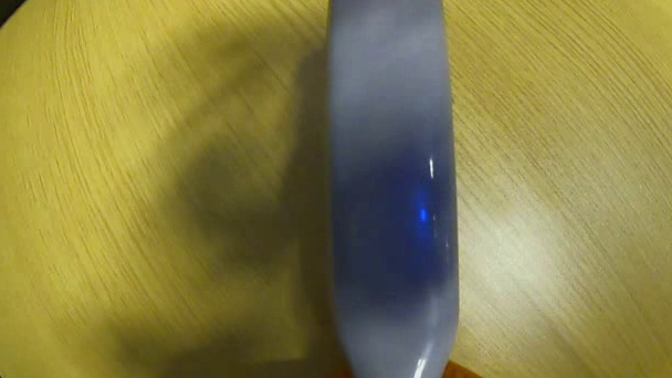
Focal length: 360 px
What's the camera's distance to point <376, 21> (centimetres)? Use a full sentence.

Point <376, 21> sits 8.7 cm from the camera.

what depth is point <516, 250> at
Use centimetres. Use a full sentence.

In camera coordinates, point <516, 250> has a depth of 13.5 cm.

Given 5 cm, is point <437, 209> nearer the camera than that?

No.

